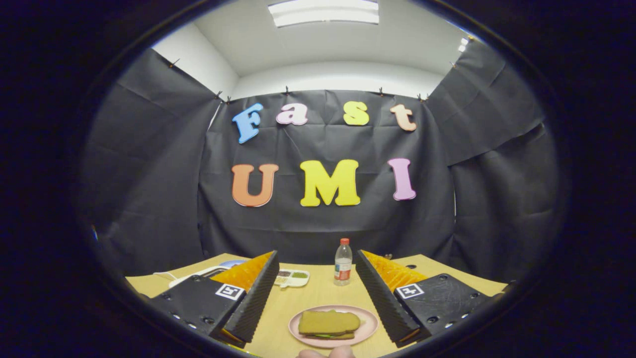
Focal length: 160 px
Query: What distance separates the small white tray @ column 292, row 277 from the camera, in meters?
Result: about 0.542 m
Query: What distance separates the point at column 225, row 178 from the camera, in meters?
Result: about 0.917 m
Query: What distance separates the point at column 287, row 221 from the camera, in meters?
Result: about 0.892 m
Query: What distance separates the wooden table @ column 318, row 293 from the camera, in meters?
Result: about 0.427 m
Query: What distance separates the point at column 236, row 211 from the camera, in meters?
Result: about 0.876 m
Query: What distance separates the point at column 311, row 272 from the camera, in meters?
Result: about 0.625 m
